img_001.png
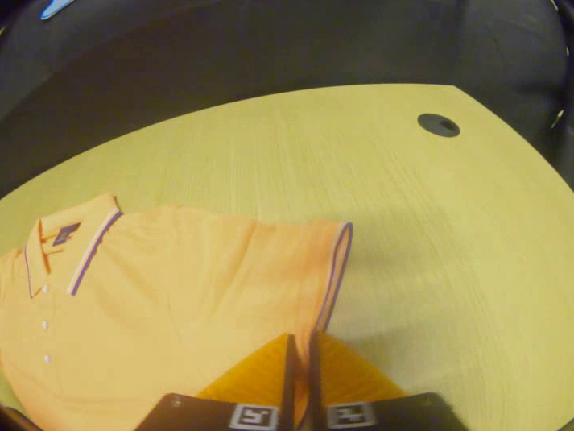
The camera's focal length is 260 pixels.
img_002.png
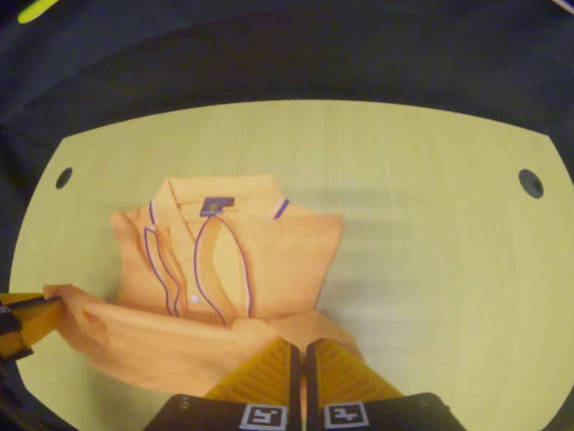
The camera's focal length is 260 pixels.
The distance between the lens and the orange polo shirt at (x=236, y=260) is twenty-seven centimetres.
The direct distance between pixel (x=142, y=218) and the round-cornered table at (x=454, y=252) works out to forty centimetres.
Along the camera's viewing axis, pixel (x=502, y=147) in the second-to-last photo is twenty-three centimetres out.
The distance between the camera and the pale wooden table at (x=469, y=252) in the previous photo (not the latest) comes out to fifteen centimetres.
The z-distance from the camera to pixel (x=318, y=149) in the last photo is thirty-five centimetres.
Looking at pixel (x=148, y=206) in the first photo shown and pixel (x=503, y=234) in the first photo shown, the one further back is pixel (x=148, y=206) in the first photo shown.
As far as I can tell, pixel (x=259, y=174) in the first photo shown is twenty-four centimetres from the camera.
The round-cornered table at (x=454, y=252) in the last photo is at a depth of twenty-six centimetres.
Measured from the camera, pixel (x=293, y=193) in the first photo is twenty-two centimetres away.
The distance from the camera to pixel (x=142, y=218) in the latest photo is thirty-two centimetres.
